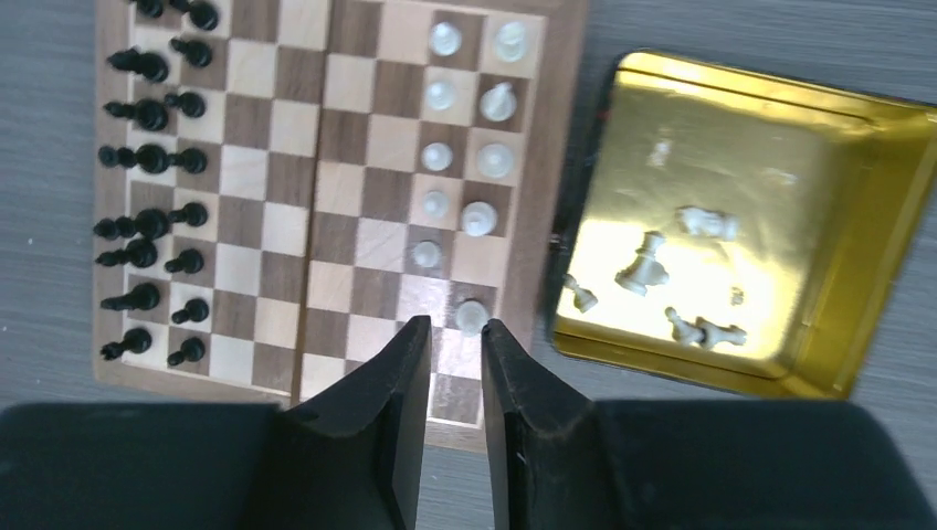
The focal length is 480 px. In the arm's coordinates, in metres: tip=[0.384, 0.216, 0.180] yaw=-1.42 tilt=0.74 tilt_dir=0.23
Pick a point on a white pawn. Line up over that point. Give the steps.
White pawn: pixel (472, 317)
Spot straight below the gripper: (474, 269)
Error right in the picture ≈ -0.001 m
Error up in the picture ≈ -0.029 m
Picture right, in the arm's axes = (cos(yaw), sin(yaw)) = (cos(-1.42), sin(-1.42)) = (0.150, -0.989)
Picture up, in the arm's axes = (-sin(yaw), cos(yaw)) = (0.989, 0.150)
Move = error right * picture right + error up * picture up = -0.001 * (0.150, -0.989) + (-0.029) * (0.989, 0.150) = (-0.029, -0.003) m
Goal = tip + move = (0.384, 0.216) + (-0.029, -0.003) = (0.355, 0.213) m
Distance to move = sqrt((-0.029)^2 + (-0.003)^2) = 0.029 m
Lined up before the move (within 0.02 m)? 0.029 >= 0.02, so no
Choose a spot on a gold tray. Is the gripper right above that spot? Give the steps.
Gold tray: pixel (772, 134)
Spot straight below the gripper: (474, 269)
Error right in the picture ≈ 0.178 m
Error up in the picture ≈ 0.081 m
Picture right, in the arm's axes = (cos(yaw), sin(yaw)) = (cos(-1.42), sin(-1.42)) = (0.150, -0.989)
Picture up, in the arm's axes = (-sin(yaw), cos(yaw)) = (0.989, 0.150)
Move = error right * picture right + error up * picture up = 0.178 * (0.150, -0.989) + 0.081 * (0.989, 0.150) = (0.107, -0.164) m
Goal = tip + move = (0.384, 0.216) + (0.107, -0.164) = (0.491, 0.052) m
Distance to move = sqrt(0.107^2 + (-0.164)^2) = 0.196 m
Lined up (within 0.02 m)? 0.196 >= 0.02, so no
